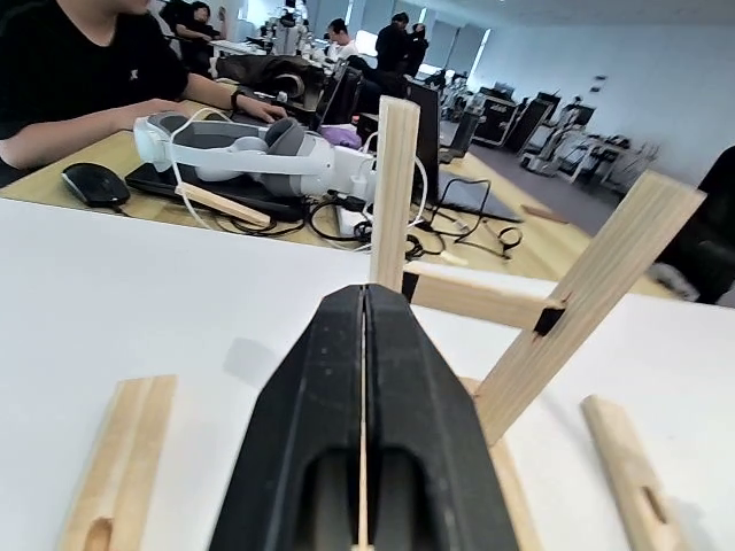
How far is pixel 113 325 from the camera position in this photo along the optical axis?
0.995 ft

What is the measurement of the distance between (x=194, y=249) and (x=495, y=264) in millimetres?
508

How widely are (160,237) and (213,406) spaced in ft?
0.861

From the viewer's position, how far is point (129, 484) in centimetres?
19.5

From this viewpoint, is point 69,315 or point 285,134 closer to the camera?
point 69,315

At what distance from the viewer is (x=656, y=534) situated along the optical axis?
25.1cm

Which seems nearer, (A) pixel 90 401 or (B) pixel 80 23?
(A) pixel 90 401

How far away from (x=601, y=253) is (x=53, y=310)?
43.2 centimetres

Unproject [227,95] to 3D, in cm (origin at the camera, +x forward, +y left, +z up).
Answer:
(110.2, 43.2, 59.3)

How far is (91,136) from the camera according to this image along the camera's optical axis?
724 mm

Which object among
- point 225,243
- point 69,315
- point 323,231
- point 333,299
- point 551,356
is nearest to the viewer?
point 333,299

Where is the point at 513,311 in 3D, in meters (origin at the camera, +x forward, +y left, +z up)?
(0.244, -0.104, -0.019)

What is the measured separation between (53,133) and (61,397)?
0.749m

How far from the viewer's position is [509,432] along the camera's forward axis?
320mm

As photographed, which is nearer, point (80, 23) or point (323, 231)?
point (323, 231)

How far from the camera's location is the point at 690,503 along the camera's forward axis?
1.014ft

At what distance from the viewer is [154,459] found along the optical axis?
214mm

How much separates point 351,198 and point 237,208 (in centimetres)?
20.1

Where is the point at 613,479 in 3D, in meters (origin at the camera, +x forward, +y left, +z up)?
(0.295, -0.211, -0.166)

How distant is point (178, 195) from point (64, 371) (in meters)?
0.338

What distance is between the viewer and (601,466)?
316mm

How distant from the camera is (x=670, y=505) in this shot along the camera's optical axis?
0.273 m

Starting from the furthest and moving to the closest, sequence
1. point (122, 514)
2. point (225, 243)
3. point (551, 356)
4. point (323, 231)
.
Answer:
point (323, 231)
point (225, 243)
point (551, 356)
point (122, 514)
